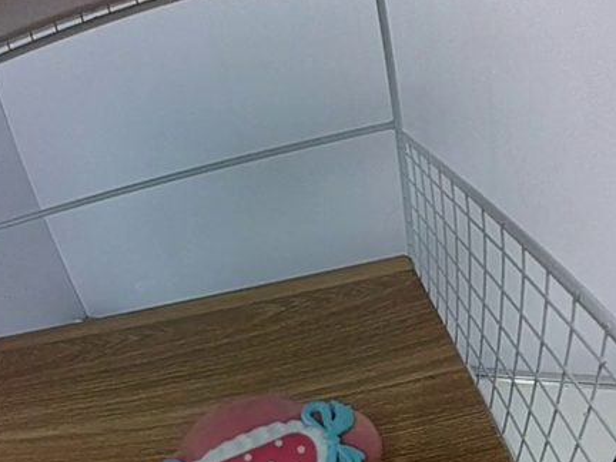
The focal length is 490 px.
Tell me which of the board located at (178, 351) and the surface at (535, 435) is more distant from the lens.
The surface at (535, 435) is further.
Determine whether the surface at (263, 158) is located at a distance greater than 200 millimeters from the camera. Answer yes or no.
yes
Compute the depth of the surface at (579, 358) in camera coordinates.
Depth: 450 millimeters.
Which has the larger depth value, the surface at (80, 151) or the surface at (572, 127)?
I think the surface at (80, 151).
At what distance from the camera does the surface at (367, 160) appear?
About 529 millimeters from the camera.
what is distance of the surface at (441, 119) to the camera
Its depth is about 429 millimeters.
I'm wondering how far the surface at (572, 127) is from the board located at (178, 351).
About 363 millimeters apart.
